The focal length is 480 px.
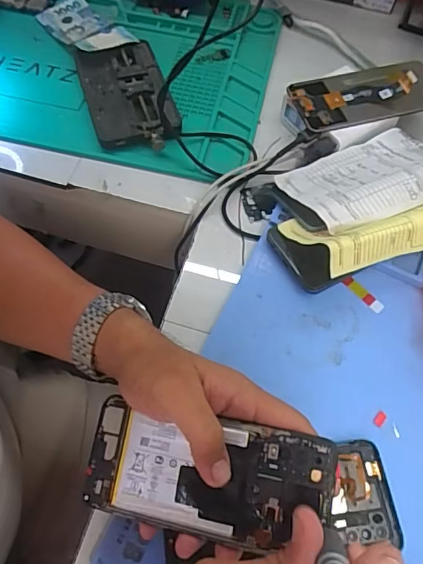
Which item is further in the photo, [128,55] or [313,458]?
[128,55]

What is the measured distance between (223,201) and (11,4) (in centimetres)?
39.3

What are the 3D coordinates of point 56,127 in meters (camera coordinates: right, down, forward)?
(-0.163, -0.163, 0.501)

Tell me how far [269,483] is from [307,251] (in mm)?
193

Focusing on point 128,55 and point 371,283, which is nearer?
point 371,283

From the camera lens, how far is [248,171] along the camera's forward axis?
1.533ft

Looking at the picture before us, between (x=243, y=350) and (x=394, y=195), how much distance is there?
0.613 feet

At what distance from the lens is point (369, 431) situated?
14.57 inches

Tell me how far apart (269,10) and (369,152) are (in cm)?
26.3

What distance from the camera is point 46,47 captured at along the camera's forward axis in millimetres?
563

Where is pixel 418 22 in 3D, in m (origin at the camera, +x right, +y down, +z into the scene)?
(0.268, -0.336, 0.622)

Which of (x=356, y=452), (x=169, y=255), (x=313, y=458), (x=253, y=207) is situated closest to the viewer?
(x=313, y=458)

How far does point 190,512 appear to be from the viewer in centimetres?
29.9

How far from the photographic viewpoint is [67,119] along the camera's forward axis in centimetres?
50.9

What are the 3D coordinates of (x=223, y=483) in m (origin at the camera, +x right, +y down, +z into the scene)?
(0.007, 0.121, 0.291)

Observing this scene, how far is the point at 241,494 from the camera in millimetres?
297

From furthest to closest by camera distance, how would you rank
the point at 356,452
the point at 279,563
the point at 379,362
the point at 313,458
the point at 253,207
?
the point at 253,207
the point at 379,362
the point at 356,452
the point at 313,458
the point at 279,563

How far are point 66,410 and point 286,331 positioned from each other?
0.281 meters

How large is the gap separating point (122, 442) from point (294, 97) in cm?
37.3

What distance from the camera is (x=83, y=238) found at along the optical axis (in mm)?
556

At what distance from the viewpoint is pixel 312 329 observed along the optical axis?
1.332 feet

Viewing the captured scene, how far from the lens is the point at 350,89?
1.620 ft

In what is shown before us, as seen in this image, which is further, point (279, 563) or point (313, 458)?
point (313, 458)
